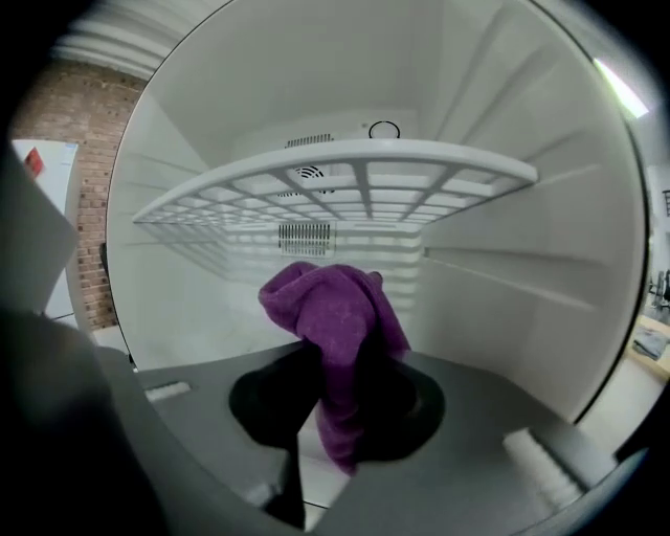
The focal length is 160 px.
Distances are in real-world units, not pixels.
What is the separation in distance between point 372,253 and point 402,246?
0.139ft

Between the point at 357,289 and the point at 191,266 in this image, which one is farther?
the point at 191,266

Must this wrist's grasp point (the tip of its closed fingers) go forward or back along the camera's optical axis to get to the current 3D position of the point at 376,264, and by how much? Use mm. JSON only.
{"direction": "forward", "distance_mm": 110}

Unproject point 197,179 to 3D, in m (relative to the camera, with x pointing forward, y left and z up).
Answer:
(0.065, 0.077, 0.047)

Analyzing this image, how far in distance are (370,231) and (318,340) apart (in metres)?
0.164

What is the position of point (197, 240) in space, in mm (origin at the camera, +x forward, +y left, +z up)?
(219, 238, 42)

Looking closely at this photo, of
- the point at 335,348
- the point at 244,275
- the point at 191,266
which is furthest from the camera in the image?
the point at 244,275

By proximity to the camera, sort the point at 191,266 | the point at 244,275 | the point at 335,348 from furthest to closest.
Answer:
1. the point at 244,275
2. the point at 191,266
3. the point at 335,348

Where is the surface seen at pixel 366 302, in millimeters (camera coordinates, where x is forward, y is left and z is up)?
(93, -19, -23)

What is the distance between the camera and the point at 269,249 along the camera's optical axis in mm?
258

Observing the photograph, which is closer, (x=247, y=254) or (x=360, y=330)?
(x=360, y=330)

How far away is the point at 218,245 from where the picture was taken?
0.262 meters

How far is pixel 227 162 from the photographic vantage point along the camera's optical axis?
24.7 centimetres

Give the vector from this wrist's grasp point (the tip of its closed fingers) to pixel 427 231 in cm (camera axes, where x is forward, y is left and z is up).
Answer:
(6.2, -11.4, 9.1)

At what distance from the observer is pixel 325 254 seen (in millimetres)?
235

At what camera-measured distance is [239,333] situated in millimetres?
284

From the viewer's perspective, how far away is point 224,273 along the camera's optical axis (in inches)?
11.04

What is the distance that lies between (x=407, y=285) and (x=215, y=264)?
0.334 metres

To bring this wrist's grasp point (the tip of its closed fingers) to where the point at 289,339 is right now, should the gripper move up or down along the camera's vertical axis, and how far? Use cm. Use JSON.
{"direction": "down", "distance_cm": 8.1}

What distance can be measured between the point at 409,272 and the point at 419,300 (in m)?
0.040

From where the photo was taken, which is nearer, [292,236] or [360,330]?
[360,330]

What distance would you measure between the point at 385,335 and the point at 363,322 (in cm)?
1.8

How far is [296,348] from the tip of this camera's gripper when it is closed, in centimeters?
2.9

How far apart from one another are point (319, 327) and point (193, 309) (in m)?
0.276

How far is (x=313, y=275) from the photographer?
0.094m

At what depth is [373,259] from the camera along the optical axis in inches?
8.52

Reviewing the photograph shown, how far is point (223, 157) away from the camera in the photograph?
0.235 metres
